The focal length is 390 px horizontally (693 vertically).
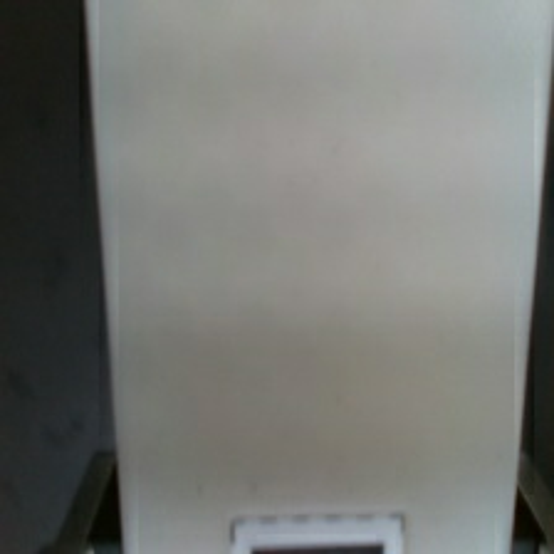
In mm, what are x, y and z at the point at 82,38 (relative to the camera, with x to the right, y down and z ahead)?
(-98, -65, 193)

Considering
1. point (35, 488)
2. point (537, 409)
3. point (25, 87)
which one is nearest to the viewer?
point (25, 87)

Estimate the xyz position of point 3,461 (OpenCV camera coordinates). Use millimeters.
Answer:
(-159, 61, 223)

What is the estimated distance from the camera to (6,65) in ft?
0.617

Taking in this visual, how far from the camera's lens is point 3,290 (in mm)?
207

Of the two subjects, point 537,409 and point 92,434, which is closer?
point 92,434

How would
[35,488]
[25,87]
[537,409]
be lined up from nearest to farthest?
1. [25,87]
2. [35,488]
3. [537,409]

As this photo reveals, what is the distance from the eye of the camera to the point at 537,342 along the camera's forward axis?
0.283 metres

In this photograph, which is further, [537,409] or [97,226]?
[537,409]

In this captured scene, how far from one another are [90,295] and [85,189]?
3.3cm

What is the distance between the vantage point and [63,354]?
21.9 centimetres

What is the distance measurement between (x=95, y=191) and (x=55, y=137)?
23 millimetres

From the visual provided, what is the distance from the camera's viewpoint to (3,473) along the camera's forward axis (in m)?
0.224

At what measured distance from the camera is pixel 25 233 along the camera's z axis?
0.670 ft

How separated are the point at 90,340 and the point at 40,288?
29mm

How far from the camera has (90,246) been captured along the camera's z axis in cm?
21.2

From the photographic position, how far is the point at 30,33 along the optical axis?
0.188 meters

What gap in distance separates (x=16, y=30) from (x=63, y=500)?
150 mm

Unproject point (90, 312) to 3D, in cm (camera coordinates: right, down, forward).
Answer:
(-10.6, 1.3, 21.8)

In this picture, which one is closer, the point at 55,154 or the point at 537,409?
the point at 55,154

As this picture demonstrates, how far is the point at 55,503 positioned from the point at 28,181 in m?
0.109

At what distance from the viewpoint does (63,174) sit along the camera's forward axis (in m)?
0.202
